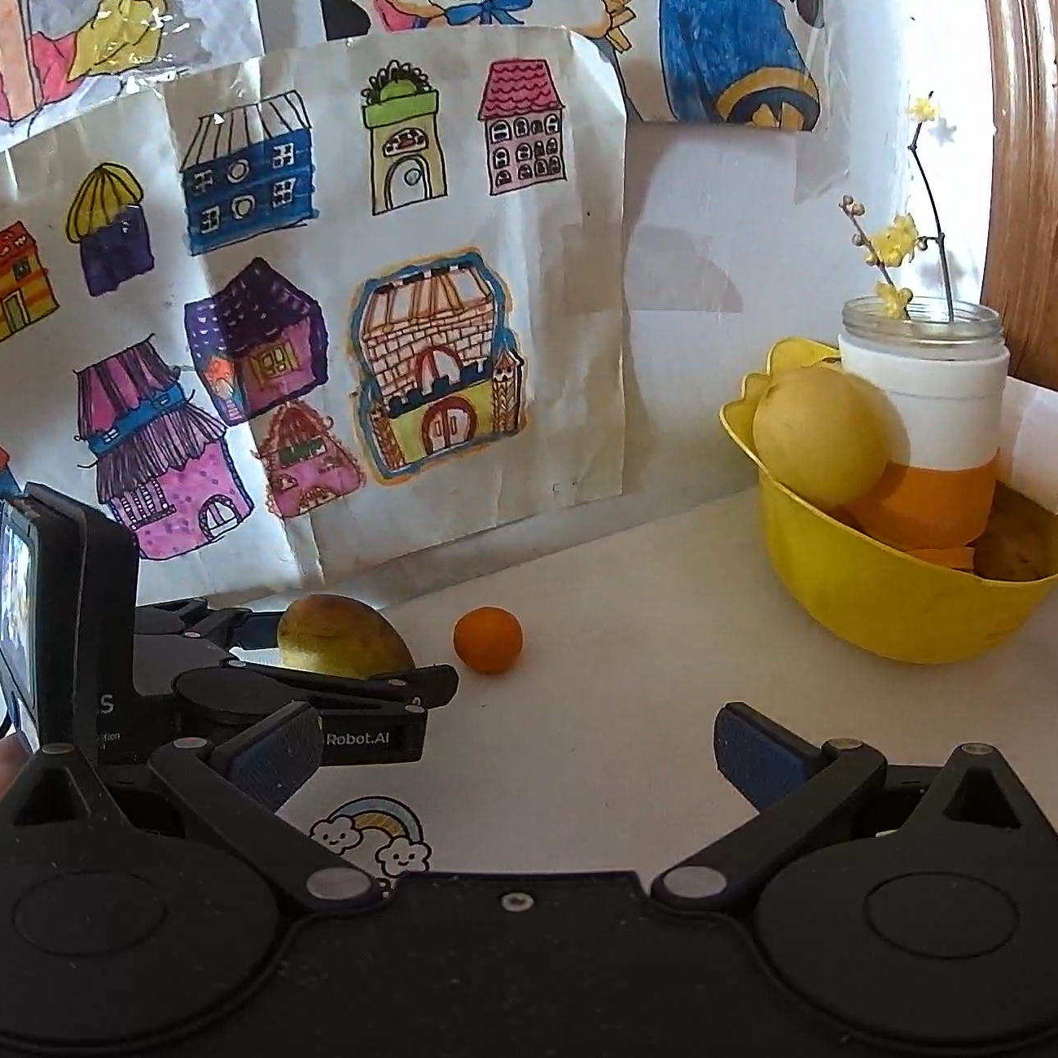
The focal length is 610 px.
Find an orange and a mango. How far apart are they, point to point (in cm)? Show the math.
Orange: pixel (486, 640), depth ≈ 28.9 cm
Mango: pixel (343, 636), depth ≈ 26.8 cm
Offset in the image plane ≈ 6.4 cm
Depth offset = 28.9 - 26.8 = 2.1 cm
Total distance = √(offset in the image plane² + depth offset²) = √(6.4² + 2.1²) = 6.7 cm
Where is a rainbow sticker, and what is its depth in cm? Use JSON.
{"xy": [371, 830], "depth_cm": 24.2}
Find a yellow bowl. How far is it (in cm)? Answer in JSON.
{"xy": [910, 603], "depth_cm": 21.2}
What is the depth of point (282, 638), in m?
0.269
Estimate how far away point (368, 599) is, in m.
0.333
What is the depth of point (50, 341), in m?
0.190
